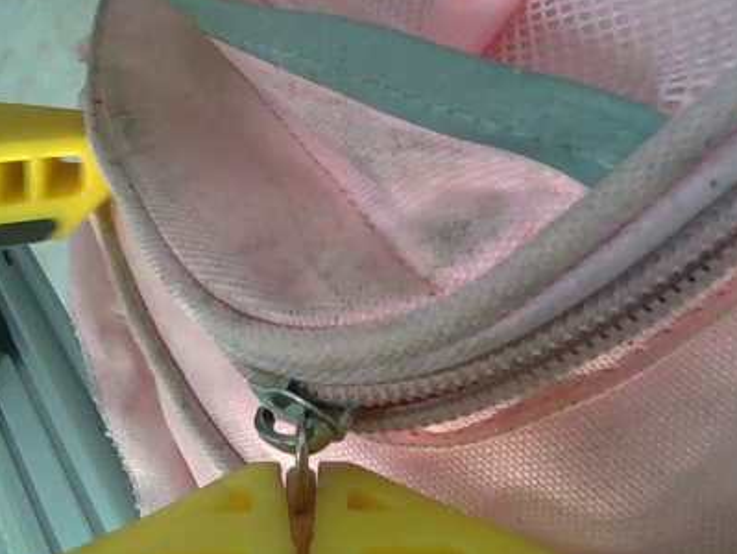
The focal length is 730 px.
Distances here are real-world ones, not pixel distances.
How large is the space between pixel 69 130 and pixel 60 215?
0.068 ft

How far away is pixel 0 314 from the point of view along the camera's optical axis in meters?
0.391

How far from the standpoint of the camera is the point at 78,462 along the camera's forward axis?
1.091ft

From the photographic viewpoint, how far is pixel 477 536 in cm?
7.5

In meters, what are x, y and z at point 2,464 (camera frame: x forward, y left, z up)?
(0.366, 0.191, -0.098)

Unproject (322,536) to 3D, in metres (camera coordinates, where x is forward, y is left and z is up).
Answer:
(0.073, 0.005, -0.026)

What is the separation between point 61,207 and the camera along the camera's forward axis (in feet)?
0.554

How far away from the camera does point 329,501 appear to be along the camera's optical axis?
81 millimetres

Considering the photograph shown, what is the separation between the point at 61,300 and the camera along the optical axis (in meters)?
0.363

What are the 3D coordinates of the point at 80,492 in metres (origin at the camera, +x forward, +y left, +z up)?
(0.329, 0.133, -0.099)

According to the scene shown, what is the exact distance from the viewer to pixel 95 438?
0.329 metres

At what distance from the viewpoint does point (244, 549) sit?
0.071m

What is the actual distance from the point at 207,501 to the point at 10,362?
35.1 cm

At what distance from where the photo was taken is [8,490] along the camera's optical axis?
35.9 centimetres
